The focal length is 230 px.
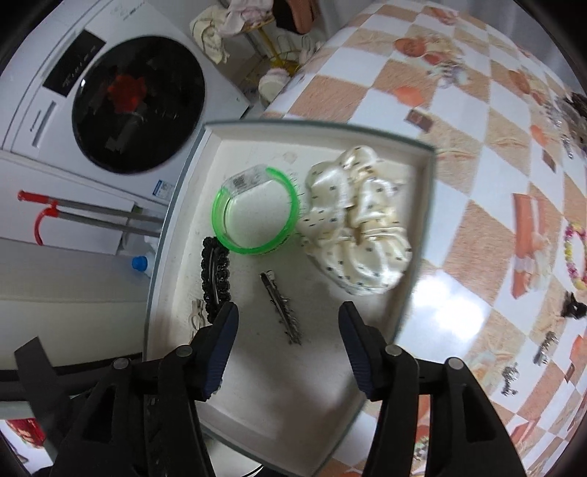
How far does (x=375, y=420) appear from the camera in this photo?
143mm

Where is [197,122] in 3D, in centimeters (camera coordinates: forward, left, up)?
(72.4, 34.7, 49.3)

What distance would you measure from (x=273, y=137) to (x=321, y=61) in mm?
132

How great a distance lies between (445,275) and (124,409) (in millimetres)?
201

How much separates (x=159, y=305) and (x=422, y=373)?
0.762 feet

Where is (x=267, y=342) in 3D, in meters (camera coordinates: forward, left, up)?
(0.178, 0.017, -0.078)

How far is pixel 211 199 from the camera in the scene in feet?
0.706

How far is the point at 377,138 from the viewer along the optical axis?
0.140 meters

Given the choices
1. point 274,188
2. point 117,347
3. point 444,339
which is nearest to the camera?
point 444,339

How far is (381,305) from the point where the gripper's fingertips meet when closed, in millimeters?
72

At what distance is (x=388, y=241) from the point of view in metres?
0.132

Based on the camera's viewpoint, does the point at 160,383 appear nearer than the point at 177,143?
Yes

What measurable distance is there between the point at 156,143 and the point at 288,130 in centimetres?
70.6

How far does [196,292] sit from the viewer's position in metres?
0.209

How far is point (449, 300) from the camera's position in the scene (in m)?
0.138

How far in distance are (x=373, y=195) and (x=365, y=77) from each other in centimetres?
15.8

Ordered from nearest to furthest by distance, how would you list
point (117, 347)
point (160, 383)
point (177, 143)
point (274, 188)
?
point (160, 383) → point (274, 188) → point (117, 347) → point (177, 143)

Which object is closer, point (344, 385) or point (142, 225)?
point (344, 385)

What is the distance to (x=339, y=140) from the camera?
162 millimetres

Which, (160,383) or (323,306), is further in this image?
(323,306)

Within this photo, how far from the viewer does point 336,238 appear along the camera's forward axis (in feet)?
0.469

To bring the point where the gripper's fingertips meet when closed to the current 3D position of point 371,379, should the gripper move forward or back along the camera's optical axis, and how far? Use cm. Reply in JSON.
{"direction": "back", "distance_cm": 6.4}

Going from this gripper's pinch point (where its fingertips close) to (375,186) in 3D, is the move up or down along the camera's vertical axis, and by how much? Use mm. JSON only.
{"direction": "up", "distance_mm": 77}

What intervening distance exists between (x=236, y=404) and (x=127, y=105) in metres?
0.782

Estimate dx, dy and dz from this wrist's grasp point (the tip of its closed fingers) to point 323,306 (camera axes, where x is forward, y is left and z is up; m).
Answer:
(0.037, -0.026, -0.006)

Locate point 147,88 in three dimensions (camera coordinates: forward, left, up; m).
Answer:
(0.465, 0.438, 0.507)

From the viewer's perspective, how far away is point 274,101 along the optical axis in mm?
213
